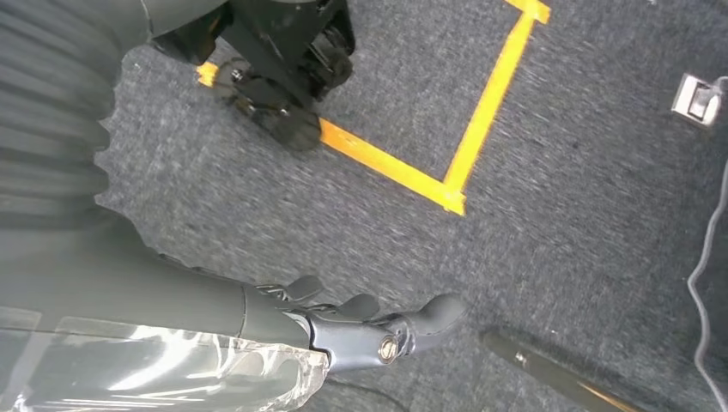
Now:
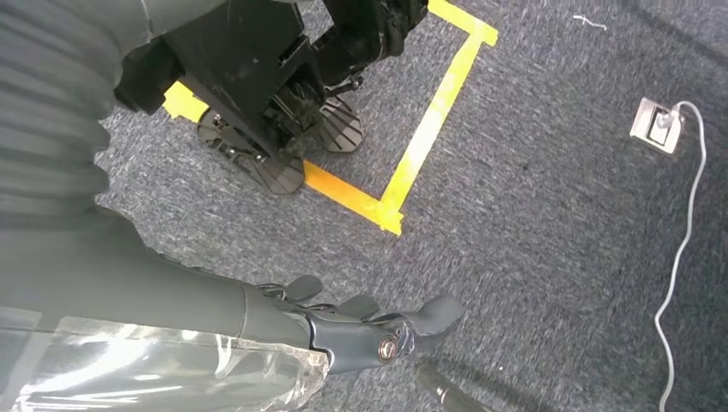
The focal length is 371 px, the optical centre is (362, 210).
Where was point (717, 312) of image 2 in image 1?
out of view
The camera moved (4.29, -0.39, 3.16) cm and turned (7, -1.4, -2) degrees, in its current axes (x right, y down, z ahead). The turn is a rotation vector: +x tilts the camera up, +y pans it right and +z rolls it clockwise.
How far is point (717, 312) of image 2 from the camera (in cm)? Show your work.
In image 1: out of view, so can't triangulate
Depth: about 81.0 cm
